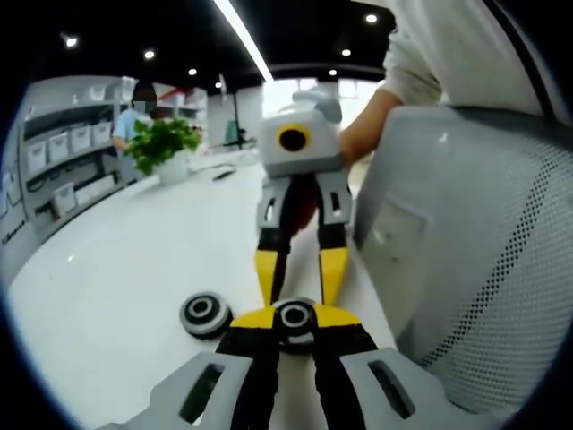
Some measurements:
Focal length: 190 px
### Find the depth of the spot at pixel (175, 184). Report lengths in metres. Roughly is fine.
0.65 m.

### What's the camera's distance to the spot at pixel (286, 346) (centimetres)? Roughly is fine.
About 11 cm from the camera.

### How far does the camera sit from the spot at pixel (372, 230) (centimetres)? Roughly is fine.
I'd say 24 cm.

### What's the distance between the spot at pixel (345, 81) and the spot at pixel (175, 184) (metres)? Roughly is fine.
I get 5.37 m.

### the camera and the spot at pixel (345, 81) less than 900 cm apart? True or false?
true

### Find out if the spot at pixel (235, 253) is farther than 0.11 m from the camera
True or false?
true

